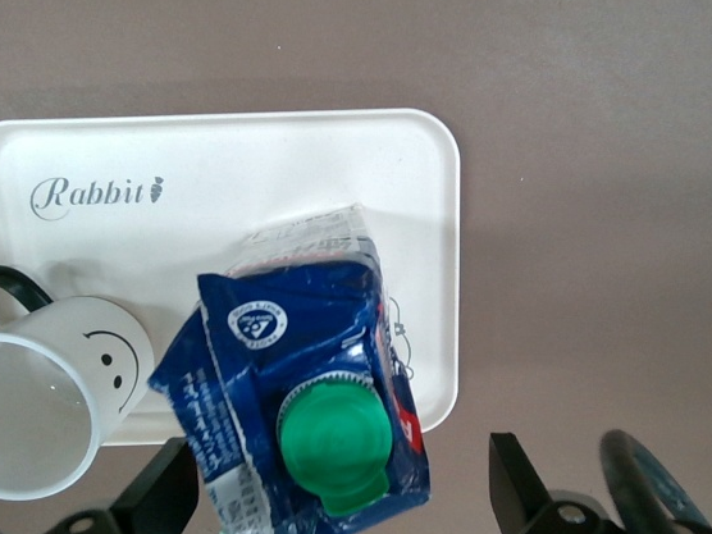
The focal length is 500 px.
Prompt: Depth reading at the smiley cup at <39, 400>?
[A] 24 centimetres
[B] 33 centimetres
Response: B

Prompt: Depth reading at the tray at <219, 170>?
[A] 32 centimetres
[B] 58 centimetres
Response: A

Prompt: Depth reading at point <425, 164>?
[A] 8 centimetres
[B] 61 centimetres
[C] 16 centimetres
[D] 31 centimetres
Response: D

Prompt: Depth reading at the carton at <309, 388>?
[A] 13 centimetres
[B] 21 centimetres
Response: A

